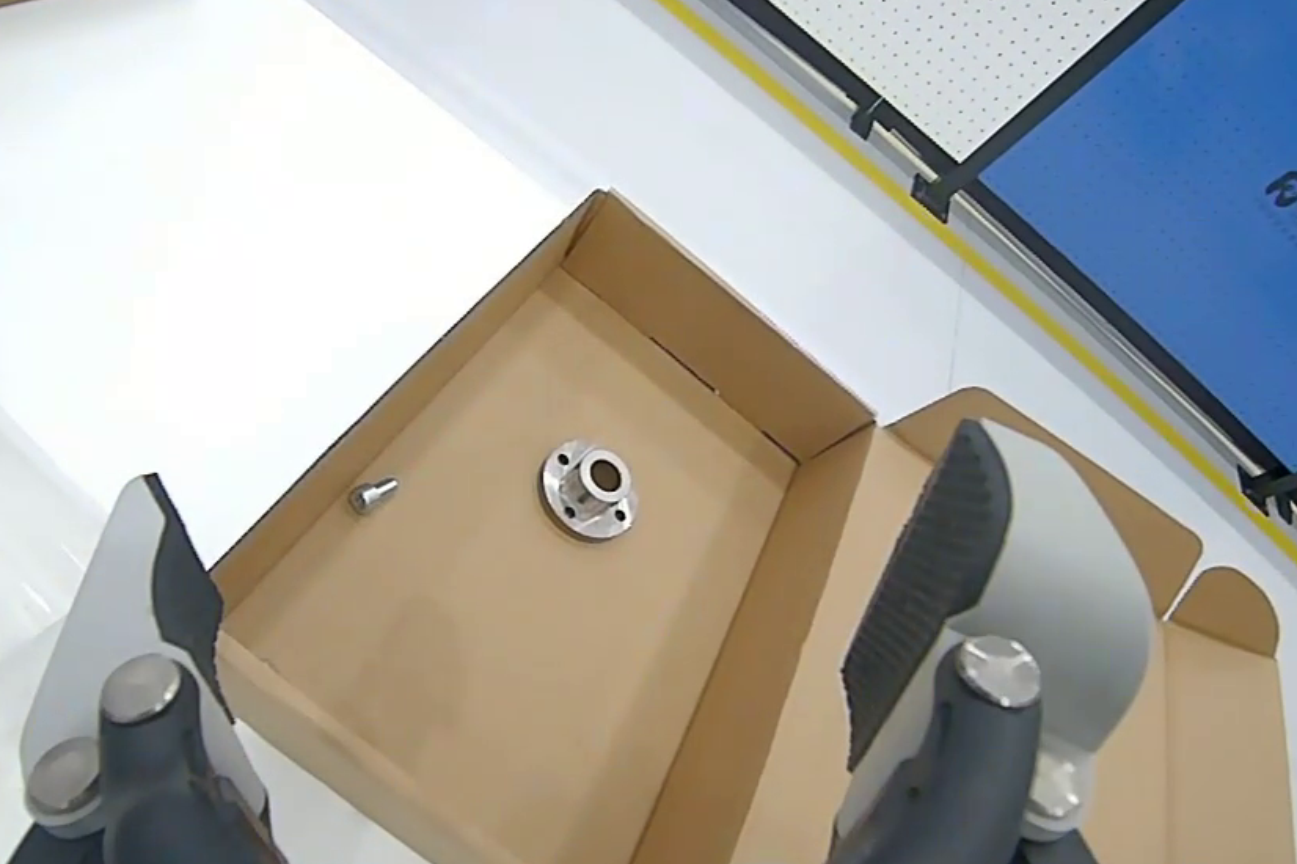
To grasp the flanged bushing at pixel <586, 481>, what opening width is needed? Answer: 4.6cm
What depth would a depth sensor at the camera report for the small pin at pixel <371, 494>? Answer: It's roughly 33.5cm from the lens.
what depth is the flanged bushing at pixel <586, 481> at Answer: That's 37.2cm.
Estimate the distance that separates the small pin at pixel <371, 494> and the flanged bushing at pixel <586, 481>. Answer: Close to 10.1cm.
